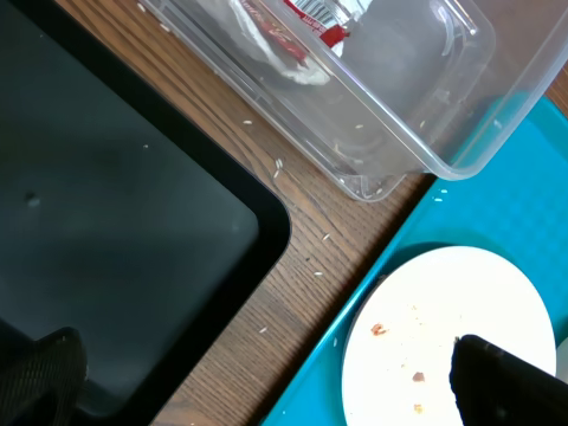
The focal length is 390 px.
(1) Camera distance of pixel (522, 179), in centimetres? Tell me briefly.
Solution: Its depth is about 33.8 cm.
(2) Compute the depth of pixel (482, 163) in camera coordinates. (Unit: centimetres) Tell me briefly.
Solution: Roughly 19.6 cm.
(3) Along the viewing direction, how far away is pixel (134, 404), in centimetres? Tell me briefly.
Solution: Pixel (134, 404) sits about 24.1 cm away.
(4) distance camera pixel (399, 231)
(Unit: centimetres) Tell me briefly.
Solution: Roughly 28.5 cm from the viewpoint.
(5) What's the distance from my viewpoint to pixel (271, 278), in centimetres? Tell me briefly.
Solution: 27.2 cm or so.
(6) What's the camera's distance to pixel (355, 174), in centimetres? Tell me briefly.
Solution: Depth: 29.0 cm.
